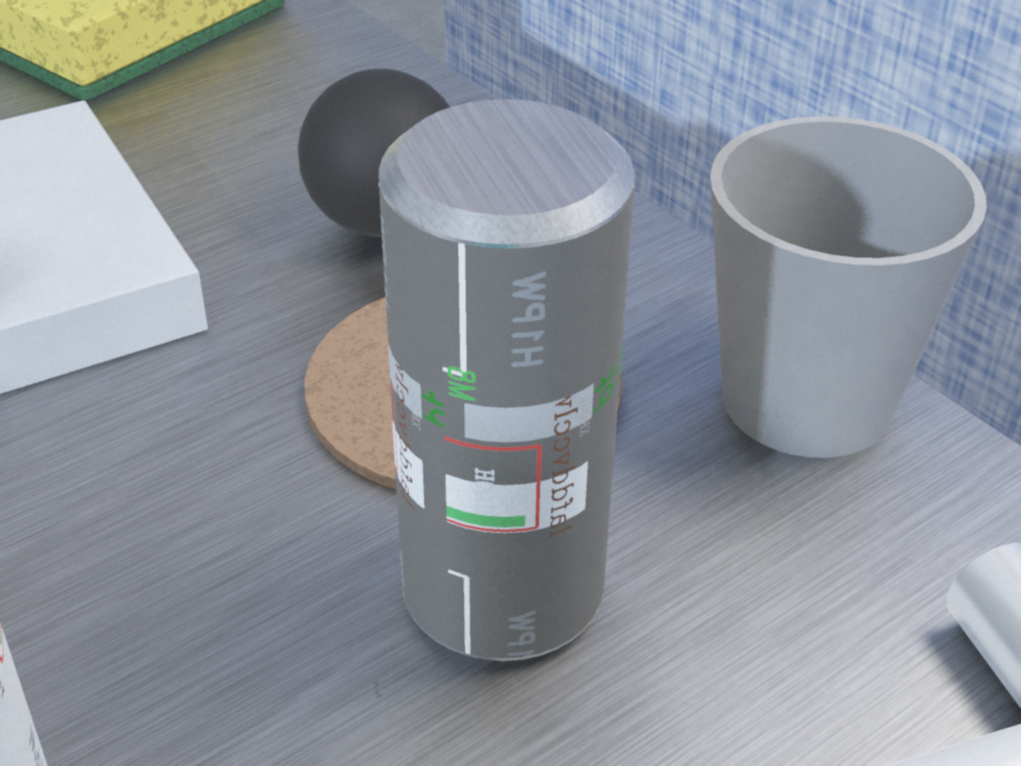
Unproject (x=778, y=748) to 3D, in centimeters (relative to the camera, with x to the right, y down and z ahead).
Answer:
(6.4, 8.7, 35.1)

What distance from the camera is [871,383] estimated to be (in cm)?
40.6

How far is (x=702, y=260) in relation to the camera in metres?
0.504

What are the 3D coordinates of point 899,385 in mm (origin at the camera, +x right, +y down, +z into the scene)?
(110, 1, 416)

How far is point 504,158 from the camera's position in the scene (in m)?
0.300

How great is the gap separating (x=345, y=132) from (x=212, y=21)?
0.573ft

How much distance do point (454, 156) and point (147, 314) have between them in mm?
187

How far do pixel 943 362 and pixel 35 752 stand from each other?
504 millimetres

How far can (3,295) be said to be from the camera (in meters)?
0.444

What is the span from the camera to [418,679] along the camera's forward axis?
36.6cm

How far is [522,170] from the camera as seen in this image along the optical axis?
0.297 meters

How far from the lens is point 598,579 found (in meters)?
0.368

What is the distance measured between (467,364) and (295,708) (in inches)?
4.27

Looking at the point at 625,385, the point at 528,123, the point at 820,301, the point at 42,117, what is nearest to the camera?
the point at 528,123

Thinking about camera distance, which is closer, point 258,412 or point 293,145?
point 258,412

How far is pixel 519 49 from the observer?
34.55 inches

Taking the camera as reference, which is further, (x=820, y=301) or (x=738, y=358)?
(x=738, y=358)
